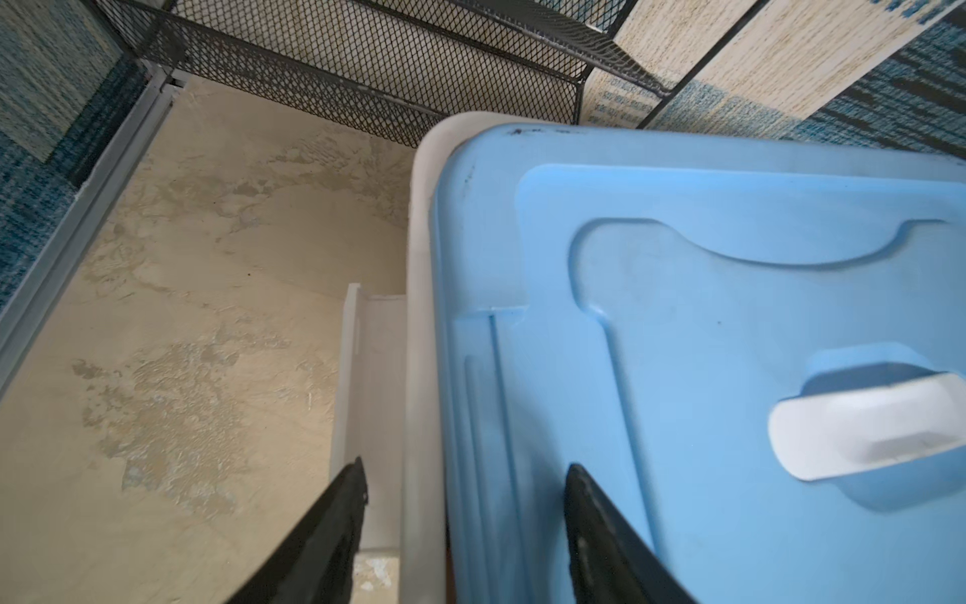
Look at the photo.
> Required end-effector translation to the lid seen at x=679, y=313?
right by 3.2 inches, up by 1.0 inches, forward by 1.8 inches
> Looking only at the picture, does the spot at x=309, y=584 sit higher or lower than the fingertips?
lower
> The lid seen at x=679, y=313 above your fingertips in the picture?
yes
